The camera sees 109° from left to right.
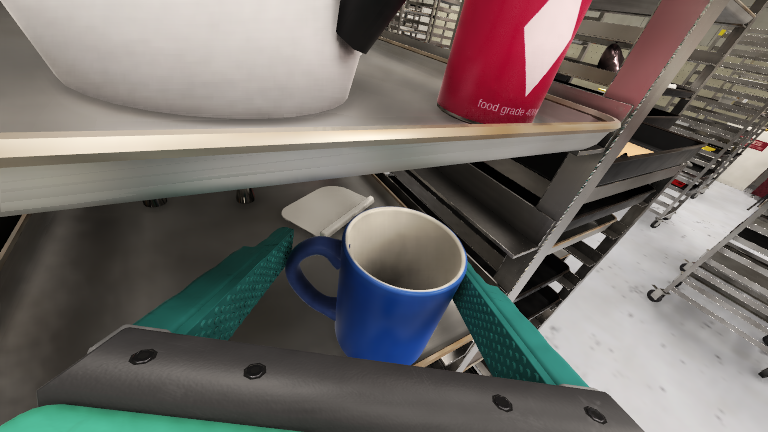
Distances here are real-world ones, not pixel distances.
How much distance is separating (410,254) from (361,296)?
0.254 feet

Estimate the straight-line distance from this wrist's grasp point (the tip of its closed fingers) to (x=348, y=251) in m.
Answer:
0.048

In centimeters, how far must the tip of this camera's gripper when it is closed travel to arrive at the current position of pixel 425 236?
4.3

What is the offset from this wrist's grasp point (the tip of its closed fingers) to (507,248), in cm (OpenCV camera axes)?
(11.8, -0.2, 4.1)

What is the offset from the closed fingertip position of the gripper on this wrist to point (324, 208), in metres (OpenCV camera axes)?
(-0.076, -0.041, 0.191)

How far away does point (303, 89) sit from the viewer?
12.4 centimetres

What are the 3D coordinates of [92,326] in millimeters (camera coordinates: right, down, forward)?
(-234, 89, 224)

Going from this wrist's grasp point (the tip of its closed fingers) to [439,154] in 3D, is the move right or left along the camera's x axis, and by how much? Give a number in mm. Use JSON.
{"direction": "right", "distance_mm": 31}

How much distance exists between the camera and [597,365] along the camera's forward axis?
1560mm

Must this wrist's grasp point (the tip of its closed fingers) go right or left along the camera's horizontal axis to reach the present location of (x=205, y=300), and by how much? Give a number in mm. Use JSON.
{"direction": "left", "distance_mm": 55}

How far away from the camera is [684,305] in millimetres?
2102

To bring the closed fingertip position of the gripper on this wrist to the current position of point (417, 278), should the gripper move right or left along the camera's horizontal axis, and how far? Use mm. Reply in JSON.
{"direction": "right", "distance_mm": 37}

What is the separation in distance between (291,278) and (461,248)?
0.115m

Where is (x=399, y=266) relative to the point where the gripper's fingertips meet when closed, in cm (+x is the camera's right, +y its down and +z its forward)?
(2.2, 1.2, 3.1)

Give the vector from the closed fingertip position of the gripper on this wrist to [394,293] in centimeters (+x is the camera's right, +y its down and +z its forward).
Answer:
(1.4, 1.0, -6.1)

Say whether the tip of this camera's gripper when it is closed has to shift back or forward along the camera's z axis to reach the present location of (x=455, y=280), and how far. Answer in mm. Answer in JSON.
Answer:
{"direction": "back", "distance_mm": 49}

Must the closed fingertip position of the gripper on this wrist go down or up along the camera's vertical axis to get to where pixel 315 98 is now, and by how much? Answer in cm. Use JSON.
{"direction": "up", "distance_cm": 8.6}

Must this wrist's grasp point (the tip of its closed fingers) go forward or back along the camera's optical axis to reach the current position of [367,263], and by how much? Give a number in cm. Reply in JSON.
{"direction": "forward", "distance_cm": 2.3}

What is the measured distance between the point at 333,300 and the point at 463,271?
0.106 m

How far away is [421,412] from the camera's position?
0.061 m
